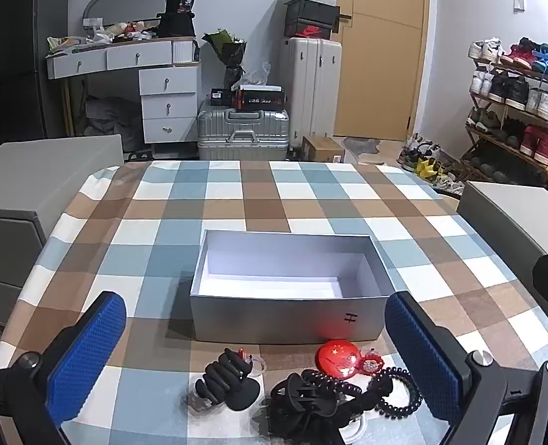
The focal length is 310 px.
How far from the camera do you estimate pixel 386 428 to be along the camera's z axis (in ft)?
0.661

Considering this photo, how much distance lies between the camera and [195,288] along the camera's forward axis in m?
0.247

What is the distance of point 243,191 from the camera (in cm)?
53.2

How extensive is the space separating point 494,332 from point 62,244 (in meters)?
0.585

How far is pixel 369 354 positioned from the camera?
0.249 meters

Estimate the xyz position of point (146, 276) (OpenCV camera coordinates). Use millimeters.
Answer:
(-150, 65, 334)

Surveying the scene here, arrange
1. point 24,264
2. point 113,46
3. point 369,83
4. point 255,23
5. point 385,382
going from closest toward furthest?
point 385,382
point 24,264
point 113,46
point 255,23
point 369,83

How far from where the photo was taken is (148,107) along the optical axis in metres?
1.579

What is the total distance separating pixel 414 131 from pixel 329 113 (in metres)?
1.128

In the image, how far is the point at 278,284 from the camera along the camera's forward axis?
344 mm

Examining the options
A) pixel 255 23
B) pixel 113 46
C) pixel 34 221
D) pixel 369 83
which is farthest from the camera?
pixel 369 83

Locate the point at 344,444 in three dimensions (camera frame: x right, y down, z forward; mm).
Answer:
(55, 166, 179)

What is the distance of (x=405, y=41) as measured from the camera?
1961 mm

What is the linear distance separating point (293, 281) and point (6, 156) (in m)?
0.720

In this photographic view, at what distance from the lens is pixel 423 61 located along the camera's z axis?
2.044 meters

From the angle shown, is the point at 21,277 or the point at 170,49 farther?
the point at 170,49

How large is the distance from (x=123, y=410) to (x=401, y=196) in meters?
0.566

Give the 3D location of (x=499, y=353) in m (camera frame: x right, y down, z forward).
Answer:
(0.262, 0.153, 0.256)

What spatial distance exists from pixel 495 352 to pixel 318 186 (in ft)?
1.374

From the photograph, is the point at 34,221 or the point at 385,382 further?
the point at 34,221

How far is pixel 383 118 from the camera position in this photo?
231.8 centimetres

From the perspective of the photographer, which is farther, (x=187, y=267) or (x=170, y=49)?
(x=170, y=49)

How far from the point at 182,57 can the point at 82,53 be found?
24.32 inches
